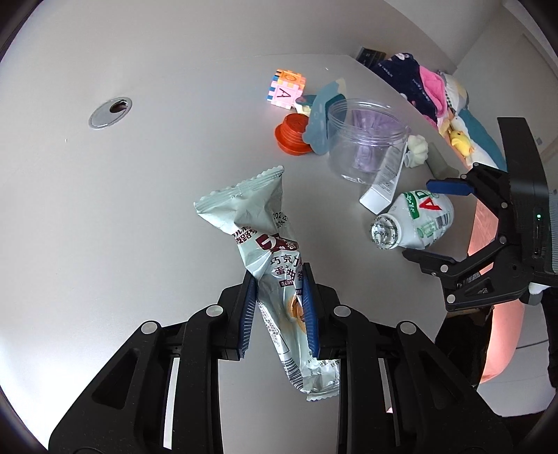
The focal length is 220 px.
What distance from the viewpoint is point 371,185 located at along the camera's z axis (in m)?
0.20

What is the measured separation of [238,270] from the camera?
0.16m

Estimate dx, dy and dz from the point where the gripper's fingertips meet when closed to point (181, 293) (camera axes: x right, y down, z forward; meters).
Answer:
(-0.072, 0.017, 0.009)

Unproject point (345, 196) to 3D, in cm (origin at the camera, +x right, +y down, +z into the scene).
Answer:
(6.7, -2.7, 21.5)

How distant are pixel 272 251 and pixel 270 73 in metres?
0.32

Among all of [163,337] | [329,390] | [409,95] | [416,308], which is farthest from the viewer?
[409,95]

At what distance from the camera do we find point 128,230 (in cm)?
14.5

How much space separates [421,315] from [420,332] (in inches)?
6.75

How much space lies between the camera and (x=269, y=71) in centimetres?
28.8

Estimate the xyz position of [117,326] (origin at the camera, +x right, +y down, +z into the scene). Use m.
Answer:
(-0.122, 0.077, 0.113)

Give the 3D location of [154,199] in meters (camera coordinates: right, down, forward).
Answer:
(-0.107, -0.020, 0.161)

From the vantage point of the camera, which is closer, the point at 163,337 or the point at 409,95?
the point at 163,337

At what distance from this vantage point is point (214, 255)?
15.7cm

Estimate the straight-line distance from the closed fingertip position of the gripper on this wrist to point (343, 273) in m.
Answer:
0.07

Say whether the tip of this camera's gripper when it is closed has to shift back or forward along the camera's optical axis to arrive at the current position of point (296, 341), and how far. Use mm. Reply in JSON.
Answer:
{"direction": "back", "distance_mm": 26}

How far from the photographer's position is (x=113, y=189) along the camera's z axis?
0.503 ft

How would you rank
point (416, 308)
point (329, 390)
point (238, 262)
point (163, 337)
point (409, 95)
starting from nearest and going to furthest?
point (163, 337) < point (329, 390) < point (238, 262) < point (416, 308) < point (409, 95)

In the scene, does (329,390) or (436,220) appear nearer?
(329,390)

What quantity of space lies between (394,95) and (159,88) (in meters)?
0.49

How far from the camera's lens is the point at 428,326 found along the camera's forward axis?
180 mm

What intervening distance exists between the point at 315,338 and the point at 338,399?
126 millimetres

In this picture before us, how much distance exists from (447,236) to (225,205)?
12.15 inches

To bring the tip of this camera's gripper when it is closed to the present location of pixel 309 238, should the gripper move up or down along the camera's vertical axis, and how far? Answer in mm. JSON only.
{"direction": "up", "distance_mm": 22}

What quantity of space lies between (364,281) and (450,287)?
80 millimetres

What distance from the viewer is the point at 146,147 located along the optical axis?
0.18m

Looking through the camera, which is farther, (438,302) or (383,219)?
(438,302)

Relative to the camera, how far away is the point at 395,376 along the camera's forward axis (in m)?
0.05
